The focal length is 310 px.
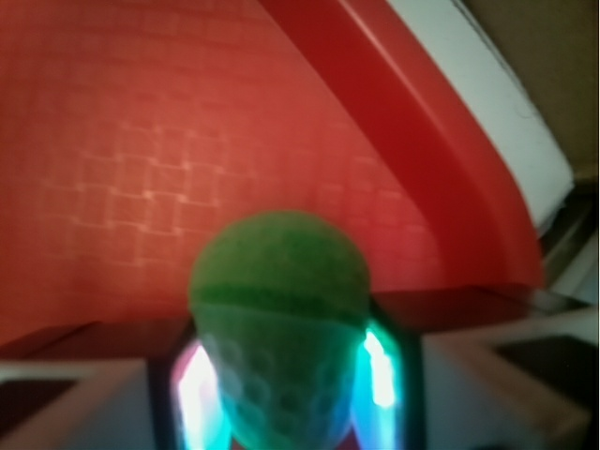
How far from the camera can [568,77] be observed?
0.268ft

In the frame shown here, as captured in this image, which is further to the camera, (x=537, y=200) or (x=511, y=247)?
(x=537, y=200)

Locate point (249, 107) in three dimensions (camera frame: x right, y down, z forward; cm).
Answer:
(-0.9, -3.2, 7.9)

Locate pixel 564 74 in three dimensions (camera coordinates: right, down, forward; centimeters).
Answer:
(8.4, -4.7, 8.2)

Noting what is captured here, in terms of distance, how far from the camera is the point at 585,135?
89mm

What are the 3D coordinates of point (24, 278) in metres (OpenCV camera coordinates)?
(-0.063, 0.012, 0.070)

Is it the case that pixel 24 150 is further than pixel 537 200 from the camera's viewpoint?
No

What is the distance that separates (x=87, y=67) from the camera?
0.07 meters

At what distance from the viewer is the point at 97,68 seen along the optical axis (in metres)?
0.07

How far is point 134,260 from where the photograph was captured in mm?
75

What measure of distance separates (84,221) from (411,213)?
8.5 cm

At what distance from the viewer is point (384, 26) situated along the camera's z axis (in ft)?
0.21

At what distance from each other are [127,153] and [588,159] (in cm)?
14.2

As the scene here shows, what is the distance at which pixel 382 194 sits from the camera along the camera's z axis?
0.277ft

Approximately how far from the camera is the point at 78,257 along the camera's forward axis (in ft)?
0.24

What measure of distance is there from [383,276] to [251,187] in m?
0.04

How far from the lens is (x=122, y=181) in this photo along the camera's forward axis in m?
0.07

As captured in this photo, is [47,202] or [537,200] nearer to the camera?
[47,202]

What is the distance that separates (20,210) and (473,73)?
13.5 cm
